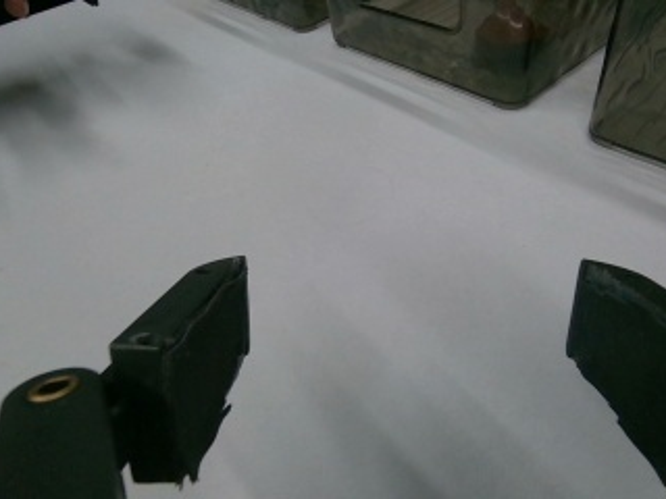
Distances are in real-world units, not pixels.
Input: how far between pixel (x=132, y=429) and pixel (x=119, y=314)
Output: 12.5 cm
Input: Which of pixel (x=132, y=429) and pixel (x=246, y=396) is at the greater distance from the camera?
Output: Pixel (x=246, y=396)
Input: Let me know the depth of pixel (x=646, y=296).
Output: 7.3 cm
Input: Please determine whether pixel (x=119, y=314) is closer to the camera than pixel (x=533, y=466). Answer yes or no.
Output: No
